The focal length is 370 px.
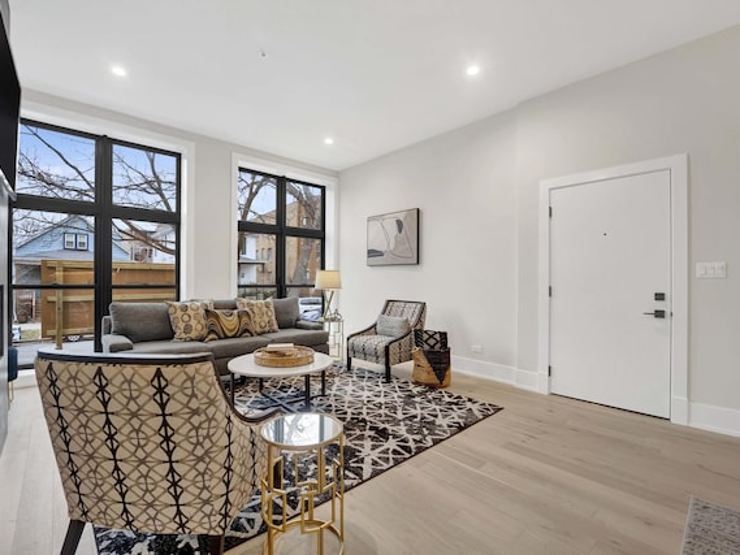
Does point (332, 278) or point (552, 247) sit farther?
point (332, 278)

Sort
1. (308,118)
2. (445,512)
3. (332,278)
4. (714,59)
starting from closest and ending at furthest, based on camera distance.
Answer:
1. (445,512)
2. (714,59)
3. (308,118)
4. (332,278)

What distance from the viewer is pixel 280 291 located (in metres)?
5.72

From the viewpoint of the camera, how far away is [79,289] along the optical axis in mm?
3976

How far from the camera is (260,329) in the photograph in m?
4.16

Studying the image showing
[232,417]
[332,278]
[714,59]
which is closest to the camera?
[232,417]

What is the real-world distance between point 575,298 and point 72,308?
17.2ft

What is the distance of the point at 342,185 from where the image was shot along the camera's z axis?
621 centimetres

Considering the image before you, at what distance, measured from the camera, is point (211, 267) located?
4745 mm

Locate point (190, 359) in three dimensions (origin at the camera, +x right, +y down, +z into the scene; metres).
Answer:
(-0.57, 0.26, 1.15)

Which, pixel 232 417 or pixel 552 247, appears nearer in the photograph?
pixel 232 417

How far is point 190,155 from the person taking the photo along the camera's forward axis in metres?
4.58

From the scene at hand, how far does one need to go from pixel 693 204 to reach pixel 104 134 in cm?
578

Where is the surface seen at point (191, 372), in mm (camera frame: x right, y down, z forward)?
(-562, 299, 1144)

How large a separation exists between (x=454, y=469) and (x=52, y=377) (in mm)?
2040

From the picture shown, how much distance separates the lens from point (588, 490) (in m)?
2.03

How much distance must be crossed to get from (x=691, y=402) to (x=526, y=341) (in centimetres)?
133

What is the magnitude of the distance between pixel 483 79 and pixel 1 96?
353 cm

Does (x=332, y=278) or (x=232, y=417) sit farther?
(x=332, y=278)

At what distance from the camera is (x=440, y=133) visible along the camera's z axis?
15.6 ft

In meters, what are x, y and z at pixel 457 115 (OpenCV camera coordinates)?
(0.99, -1.85, 4.21)

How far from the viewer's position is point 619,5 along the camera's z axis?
2.54 meters

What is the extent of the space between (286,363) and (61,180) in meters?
3.46
